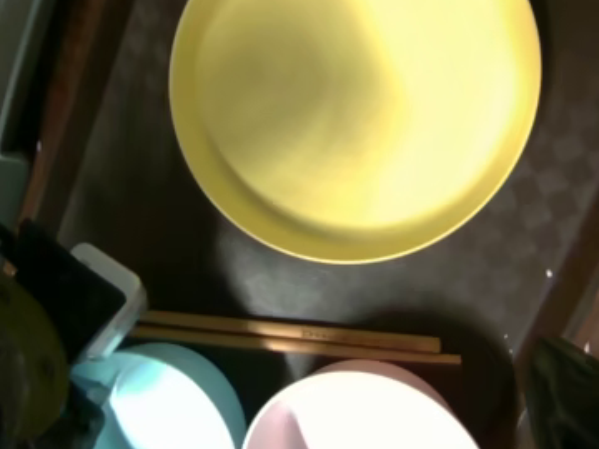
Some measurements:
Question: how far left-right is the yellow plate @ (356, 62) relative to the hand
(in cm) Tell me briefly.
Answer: About 4.5 centimetres to the right, I think.

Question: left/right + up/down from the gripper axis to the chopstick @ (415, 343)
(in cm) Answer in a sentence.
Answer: Shift 7.6 centimetres to the right and 12.2 centimetres down.

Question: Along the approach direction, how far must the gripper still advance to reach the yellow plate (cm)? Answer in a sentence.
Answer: That'd be 21.3 centimetres.

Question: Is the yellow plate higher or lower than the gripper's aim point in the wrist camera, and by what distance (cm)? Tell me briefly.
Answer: 1.1 centimetres up relative to the gripper axis.

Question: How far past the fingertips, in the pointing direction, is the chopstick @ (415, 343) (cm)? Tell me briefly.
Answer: About 15.0 centimetres, forward only.

